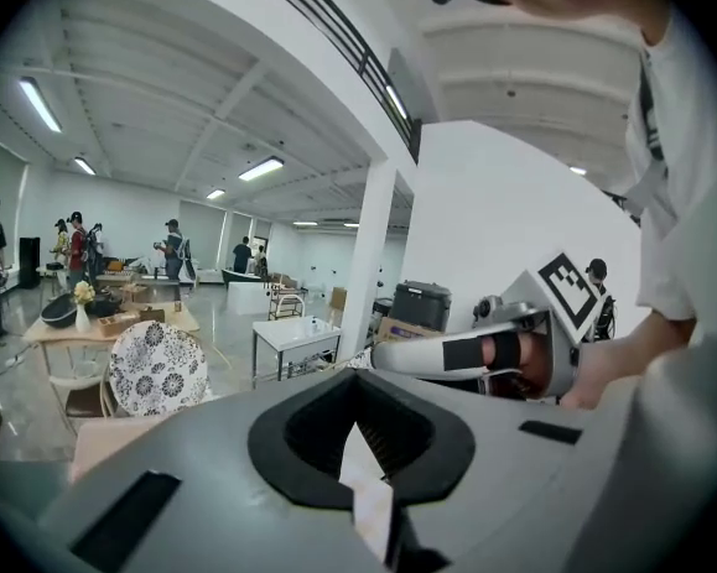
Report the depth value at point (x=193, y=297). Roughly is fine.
Its depth is about 3.73 metres.

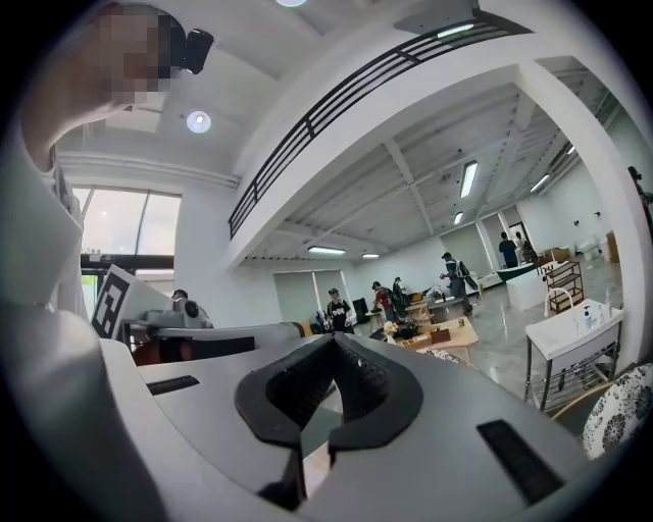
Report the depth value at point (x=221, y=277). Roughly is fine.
Its depth is about 3.07 metres.

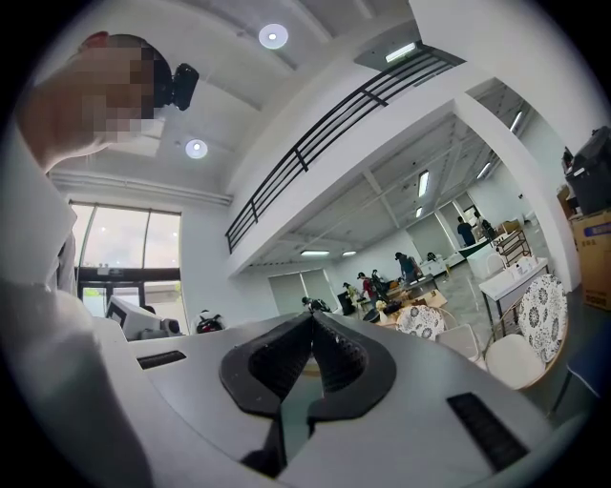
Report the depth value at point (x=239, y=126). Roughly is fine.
Its depth is about 2.86 metres.

